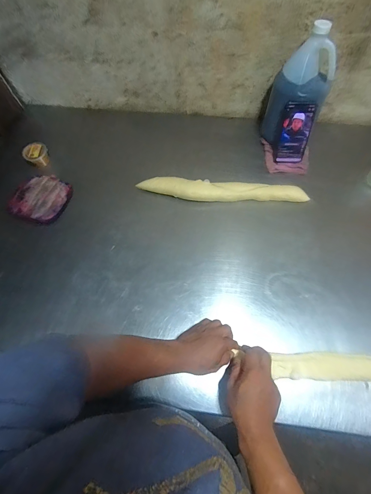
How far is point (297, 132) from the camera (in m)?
0.72
